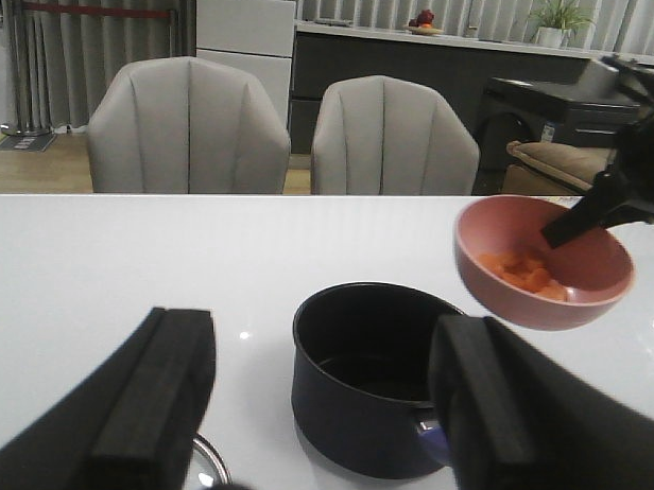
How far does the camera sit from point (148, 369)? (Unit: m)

Around 0.09m.

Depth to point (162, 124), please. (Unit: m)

Around 1.27m.

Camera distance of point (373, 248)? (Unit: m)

Around 0.80m.

